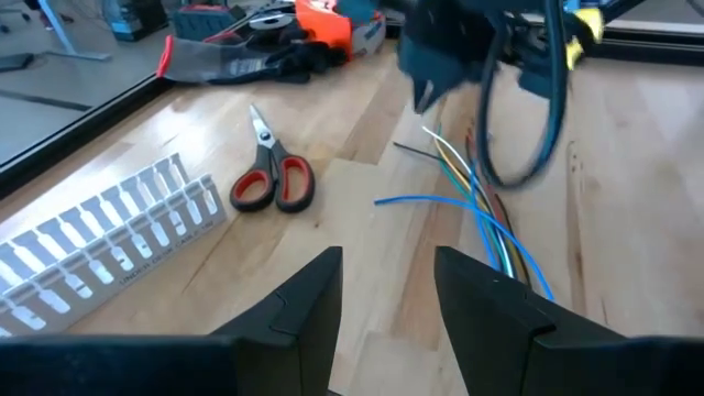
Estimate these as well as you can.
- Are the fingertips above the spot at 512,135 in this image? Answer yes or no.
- No.
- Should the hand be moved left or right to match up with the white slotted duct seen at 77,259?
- The white slotted duct seen at 77,259 lies to the gripper's left.
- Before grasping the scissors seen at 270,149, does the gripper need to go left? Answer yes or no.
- yes
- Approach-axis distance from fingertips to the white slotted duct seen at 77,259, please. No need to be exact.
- The remaining forward travel before the fingers are even with the white slotted duct seen at 77,259 is 4 inches.
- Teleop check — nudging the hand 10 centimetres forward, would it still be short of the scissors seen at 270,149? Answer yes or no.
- yes
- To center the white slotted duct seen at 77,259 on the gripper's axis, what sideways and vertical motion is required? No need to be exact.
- The sideways and vertical offset from the gripper's axis to the white slotted duct seen at 77,259 is 7 inches to the left and 2 inches down.
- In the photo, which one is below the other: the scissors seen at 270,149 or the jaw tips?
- The jaw tips appear below the scissors seen at 270,149 in the photo.
